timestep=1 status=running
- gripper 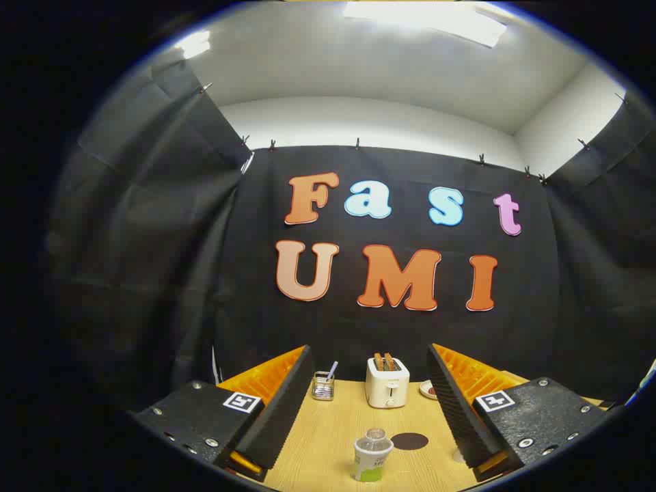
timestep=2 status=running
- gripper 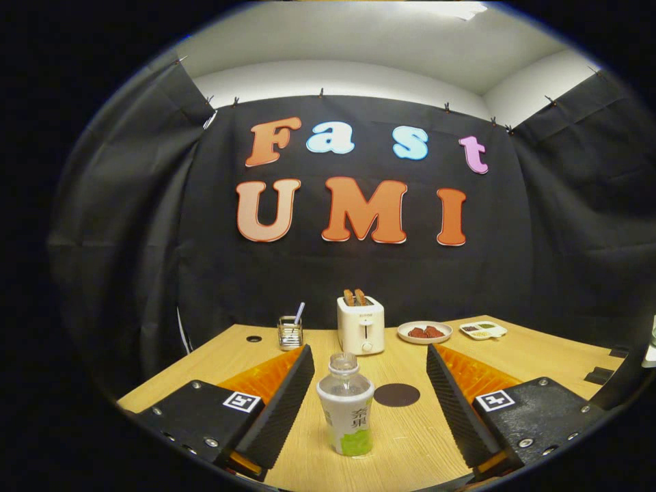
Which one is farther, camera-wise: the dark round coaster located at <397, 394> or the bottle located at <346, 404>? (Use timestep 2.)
The dark round coaster is the farther one.
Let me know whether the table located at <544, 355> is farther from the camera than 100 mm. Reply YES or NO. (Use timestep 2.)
YES.
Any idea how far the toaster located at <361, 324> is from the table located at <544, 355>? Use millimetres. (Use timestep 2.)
roughly 526 mm
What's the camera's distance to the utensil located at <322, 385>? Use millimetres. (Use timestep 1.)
It's 583 mm away.
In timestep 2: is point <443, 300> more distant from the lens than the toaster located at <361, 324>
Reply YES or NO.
YES.
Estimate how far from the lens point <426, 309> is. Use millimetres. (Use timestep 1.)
Point <426, 309> sits about 830 mm away.
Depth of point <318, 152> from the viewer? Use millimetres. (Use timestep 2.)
I'd estimate 939 mm.
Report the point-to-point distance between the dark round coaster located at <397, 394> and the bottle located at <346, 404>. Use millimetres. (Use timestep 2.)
228 mm or so.
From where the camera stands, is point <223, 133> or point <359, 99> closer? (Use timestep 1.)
Point <223, 133> is nearer the lens.
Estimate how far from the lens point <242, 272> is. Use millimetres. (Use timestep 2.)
Roughly 884 mm.
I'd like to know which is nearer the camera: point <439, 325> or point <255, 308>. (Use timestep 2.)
It's point <439, 325>.
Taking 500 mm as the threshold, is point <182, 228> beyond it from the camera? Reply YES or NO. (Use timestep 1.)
YES.
